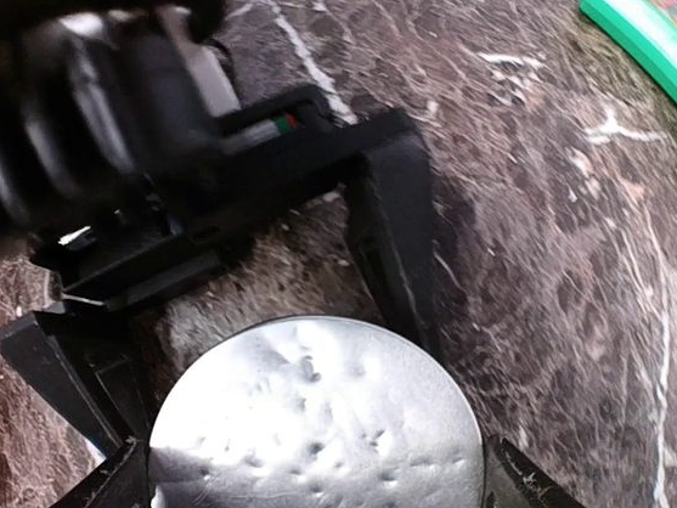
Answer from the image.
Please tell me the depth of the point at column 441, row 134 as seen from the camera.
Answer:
7.4 in
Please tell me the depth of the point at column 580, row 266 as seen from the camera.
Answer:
6.7 in
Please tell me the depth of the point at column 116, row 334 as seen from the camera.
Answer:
5.0 in
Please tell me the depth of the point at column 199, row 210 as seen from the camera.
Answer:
3.9 in
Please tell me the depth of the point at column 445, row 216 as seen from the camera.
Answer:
7.0 in
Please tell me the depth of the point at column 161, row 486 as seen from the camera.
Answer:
3.2 in
